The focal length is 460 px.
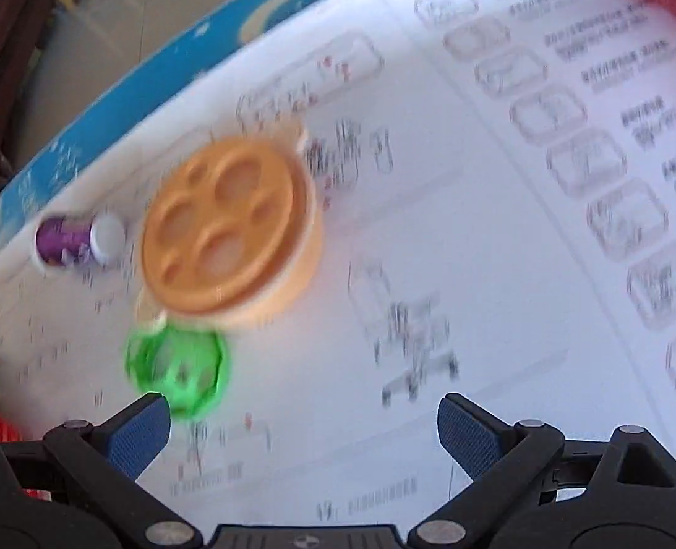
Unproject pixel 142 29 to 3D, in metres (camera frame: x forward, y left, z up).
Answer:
(1.473, 0.719, 0.933)

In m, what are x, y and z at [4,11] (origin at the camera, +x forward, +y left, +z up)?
(1.467, 1.499, 1.235)

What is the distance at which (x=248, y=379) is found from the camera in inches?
9.45

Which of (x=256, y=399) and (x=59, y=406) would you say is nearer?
(x=256, y=399)

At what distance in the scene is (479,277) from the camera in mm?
217

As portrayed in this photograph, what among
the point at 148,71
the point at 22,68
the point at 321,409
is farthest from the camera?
the point at 22,68

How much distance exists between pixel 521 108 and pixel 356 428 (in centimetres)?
19.4

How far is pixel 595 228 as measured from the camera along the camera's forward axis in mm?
203

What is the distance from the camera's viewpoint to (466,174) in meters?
0.238

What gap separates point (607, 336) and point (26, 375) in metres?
0.398

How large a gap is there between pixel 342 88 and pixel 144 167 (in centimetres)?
16.4

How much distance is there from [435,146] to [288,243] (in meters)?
0.105

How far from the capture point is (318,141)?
0.919ft

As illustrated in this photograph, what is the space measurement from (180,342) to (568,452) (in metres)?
0.195

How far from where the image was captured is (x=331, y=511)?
0.200m

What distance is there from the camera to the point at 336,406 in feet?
0.718

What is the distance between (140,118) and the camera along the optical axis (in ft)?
1.233

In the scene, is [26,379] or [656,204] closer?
[656,204]

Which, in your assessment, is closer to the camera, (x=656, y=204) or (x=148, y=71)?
(x=656, y=204)

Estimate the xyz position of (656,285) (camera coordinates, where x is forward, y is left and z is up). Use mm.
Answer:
(183, -151, -4)

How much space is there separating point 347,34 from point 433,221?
16.4cm

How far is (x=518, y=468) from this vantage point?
0.072 meters

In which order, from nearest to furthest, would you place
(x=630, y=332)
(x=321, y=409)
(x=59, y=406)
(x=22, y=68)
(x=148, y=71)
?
(x=630, y=332), (x=321, y=409), (x=59, y=406), (x=148, y=71), (x=22, y=68)
